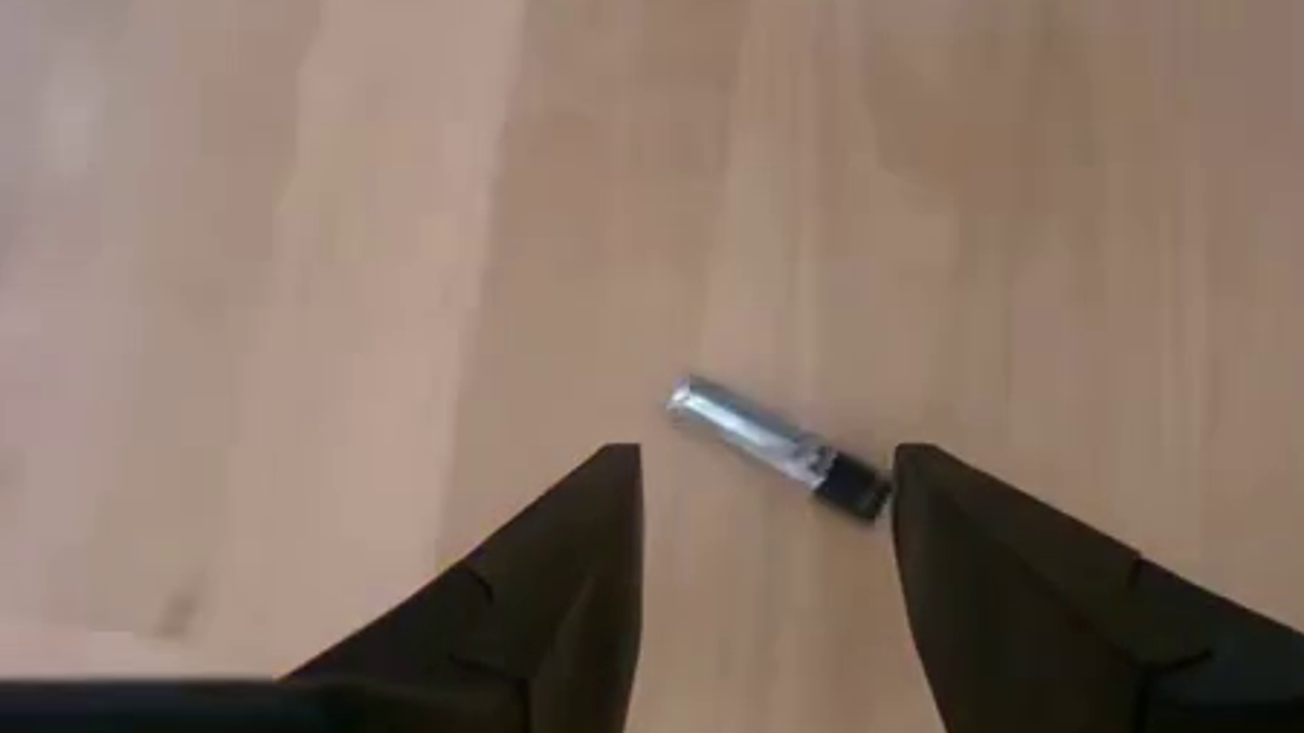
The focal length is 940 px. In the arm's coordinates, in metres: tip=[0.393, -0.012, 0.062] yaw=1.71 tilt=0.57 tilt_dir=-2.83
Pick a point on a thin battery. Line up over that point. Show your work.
Thin battery: pixel (847, 482)
Going straight down, the gripper lands at: (793, 505)
Offset right in the image: about 0.010 m
Offset up in the image: about 0.004 m
Image right, in the arm's axes = (cos(yaw), sin(yaw)) = (cos(1.71), sin(1.71)) = (-0.139, 0.990)
Image up, in the arm's axes = (-sin(yaw), cos(yaw)) = (-0.990, -0.139)
Move = offset right * image right + offset up * image up = 0.010 * (-0.139, 0.990) + 0.004 * (-0.990, -0.139) = (-0.005, 0.009) m
Goal = tip + move = (0.393, -0.012) + (-0.005, 0.009) = (0.388, -0.003) m
Distance to move = sqrt((-0.005)^2 + 0.009^2) = 0.010 m
Lined up already (within 0.02 m)? 0.010 < 0.02, so yes
